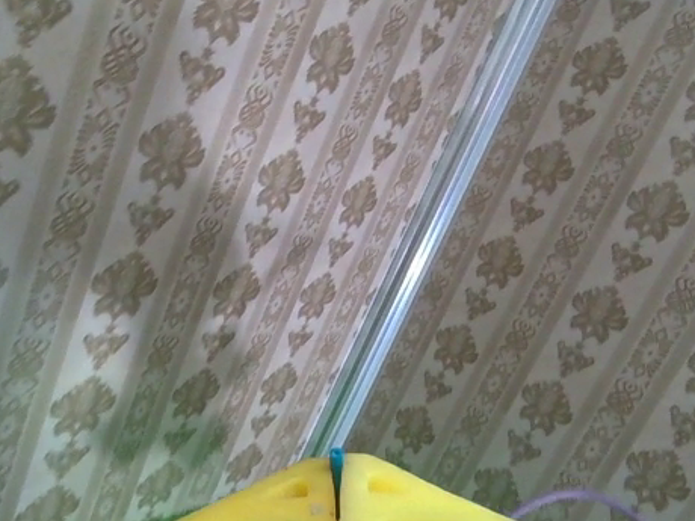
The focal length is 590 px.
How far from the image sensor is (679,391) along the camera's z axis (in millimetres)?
658

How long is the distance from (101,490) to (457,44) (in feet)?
2.21

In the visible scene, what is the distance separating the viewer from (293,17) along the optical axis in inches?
21.39

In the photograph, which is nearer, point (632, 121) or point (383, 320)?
point (632, 121)

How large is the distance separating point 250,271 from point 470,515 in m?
0.60

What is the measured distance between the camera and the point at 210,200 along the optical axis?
0.57 meters

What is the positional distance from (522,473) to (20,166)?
0.66m

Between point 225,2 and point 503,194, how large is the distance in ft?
1.50

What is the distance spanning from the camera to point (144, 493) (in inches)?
27.28

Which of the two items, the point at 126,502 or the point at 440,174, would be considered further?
the point at 440,174

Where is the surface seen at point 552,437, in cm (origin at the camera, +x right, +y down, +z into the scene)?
(25.5, 22.0, 73.4)

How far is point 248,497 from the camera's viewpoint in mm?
79

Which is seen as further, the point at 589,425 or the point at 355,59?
the point at 589,425

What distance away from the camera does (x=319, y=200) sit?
2.239ft

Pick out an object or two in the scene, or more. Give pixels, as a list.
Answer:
- teal cable (334, 458)

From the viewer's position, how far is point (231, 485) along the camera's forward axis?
826 mm

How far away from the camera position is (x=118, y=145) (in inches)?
18.71

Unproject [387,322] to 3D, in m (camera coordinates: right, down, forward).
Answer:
(0.058, 0.091, 0.861)
